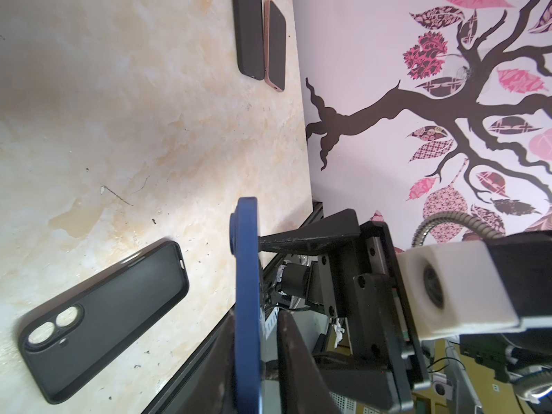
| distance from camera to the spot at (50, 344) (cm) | 18 |
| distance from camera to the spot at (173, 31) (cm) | 26 |
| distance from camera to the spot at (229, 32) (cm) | 35 |
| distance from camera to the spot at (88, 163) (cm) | 20 |
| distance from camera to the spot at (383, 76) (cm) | 58 |
